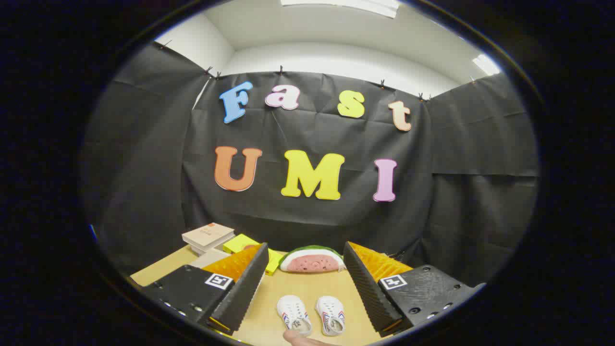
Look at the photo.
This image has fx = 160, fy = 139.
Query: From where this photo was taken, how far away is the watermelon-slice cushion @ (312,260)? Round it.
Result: It's roughly 57 centimeters from the lens.
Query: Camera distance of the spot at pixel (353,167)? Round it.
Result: Its depth is about 90 centimeters.
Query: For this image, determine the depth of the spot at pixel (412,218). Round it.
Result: Close to 87 centimeters.
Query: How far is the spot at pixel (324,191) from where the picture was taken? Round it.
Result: 88 centimeters.
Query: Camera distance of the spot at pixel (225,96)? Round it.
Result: The depth is 90 centimeters.
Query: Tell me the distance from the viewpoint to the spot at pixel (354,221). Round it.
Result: About 87 centimeters.
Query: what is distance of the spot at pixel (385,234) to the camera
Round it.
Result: Maybe 87 centimeters.
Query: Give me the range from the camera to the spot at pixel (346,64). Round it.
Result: 96 centimeters from the camera.
